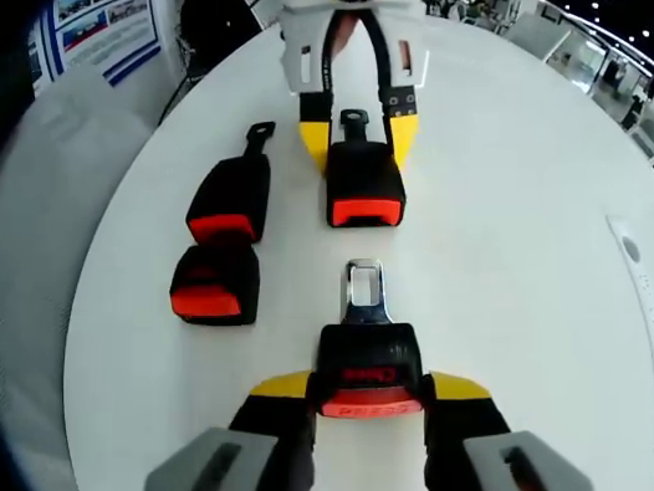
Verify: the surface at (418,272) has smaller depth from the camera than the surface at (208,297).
Nope.

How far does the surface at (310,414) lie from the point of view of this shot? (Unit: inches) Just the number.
3.1

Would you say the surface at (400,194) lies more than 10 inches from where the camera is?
Nope.

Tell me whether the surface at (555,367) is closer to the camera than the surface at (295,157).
Yep.

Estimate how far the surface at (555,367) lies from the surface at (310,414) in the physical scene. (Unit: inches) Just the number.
6.3

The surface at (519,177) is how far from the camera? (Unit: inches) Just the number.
8.0

